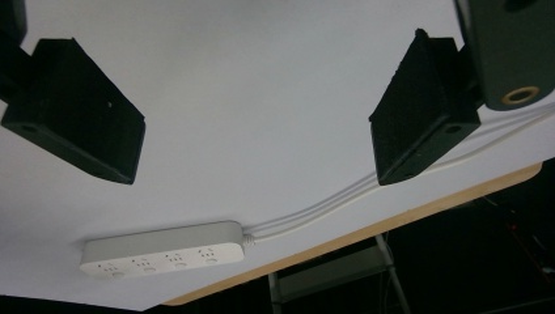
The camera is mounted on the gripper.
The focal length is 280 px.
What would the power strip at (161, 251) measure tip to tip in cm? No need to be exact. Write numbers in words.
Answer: Twenty centimetres.
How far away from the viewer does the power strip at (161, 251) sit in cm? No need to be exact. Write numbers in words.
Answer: Thirty-five centimetres.
